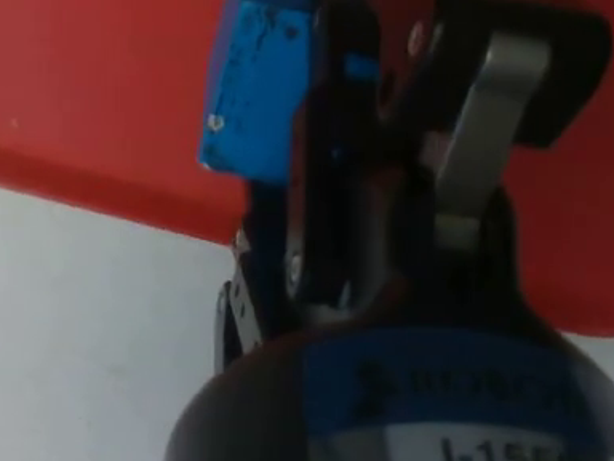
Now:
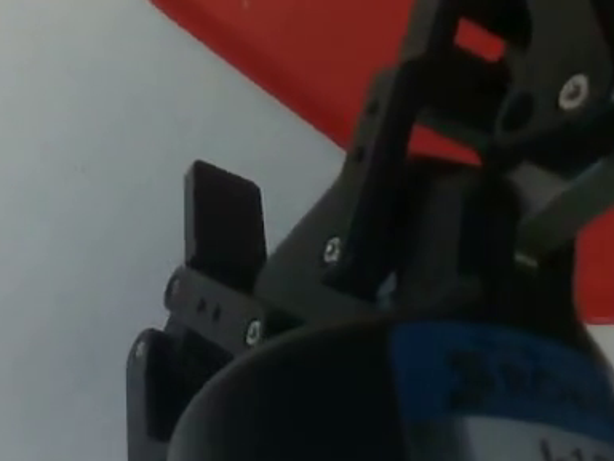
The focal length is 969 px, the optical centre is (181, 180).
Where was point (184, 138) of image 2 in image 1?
[43, 259]
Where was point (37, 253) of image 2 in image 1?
out of view
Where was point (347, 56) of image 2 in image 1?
[156, 137]
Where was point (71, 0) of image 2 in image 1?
out of view
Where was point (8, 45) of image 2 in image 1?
out of view
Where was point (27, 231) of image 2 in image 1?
out of view
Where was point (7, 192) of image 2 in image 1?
out of view
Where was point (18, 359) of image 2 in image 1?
out of view
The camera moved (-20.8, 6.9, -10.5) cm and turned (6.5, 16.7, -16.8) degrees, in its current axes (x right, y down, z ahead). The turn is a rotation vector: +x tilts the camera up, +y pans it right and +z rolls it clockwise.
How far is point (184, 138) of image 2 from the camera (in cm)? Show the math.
Match in image 1: (43, 259)
Lens distortion: small
Corrected for the turn = (43, 259) rotated by (-6.5, -16.7, 16.8) degrees = (-304, 290)
Disparity in x = -304 - 184 = -488 px
Pixels from centre = -304 - 181 = -485 px
Depth = (focal length * move right - pixels from centre * move ahead) / disparity = (969 * (-20.8) - (-485) * (-10.5)) / (-488) = (-20155.2 - 5092.5) / (-488) = -25247.7 / (-488) = 51.7 cm
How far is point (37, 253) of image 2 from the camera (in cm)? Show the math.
Match in image 1: out of view, so can't triangulate
Estimated depth ≈ 56.1 cm
